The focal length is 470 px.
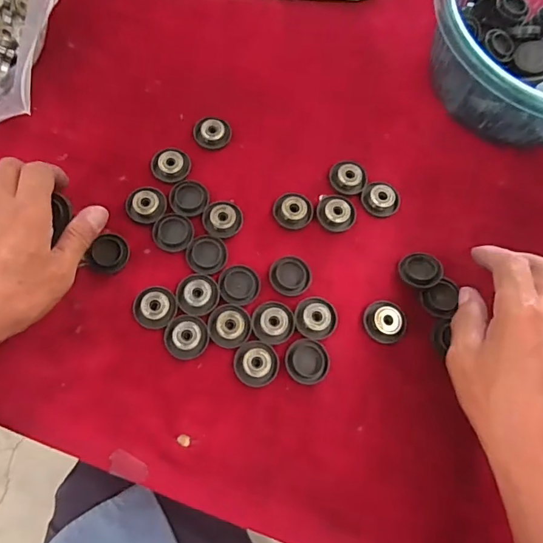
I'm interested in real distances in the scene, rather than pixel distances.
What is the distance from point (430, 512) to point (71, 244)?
321 mm

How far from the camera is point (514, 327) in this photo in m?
0.294

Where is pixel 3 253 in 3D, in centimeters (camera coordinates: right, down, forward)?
(-17.2, -1.2, 29.4)

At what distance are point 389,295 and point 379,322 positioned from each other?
0.030 metres

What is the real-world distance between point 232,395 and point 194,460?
0.052 metres

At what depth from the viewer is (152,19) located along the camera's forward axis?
1.509 ft

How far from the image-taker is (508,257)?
323mm

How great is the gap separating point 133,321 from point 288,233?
14.6 cm

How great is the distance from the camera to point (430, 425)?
0.371m

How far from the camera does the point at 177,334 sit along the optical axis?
1.169 feet

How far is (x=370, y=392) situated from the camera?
1.223 ft

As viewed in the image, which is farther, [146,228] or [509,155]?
[509,155]

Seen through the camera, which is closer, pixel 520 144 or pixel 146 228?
pixel 146 228

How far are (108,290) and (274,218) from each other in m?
0.148

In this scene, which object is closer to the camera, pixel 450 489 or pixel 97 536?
pixel 450 489

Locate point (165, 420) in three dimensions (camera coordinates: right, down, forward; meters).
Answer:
(-0.078, 0.108, 0.349)

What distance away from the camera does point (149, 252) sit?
0.382m

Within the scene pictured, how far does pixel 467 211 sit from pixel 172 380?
290mm

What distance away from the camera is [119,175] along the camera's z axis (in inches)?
15.91

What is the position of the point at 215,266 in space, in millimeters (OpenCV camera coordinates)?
(-46, -4, 383)

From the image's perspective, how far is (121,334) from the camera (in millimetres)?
359
